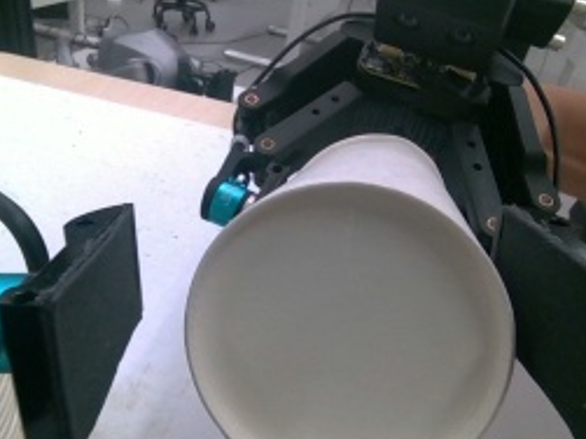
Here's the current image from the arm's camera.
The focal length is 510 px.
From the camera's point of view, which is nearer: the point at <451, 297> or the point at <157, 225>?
The point at <451, 297>

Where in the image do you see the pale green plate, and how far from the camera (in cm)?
Pale green plate not visible

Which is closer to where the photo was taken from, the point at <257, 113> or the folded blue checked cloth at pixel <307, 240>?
Not in this picture

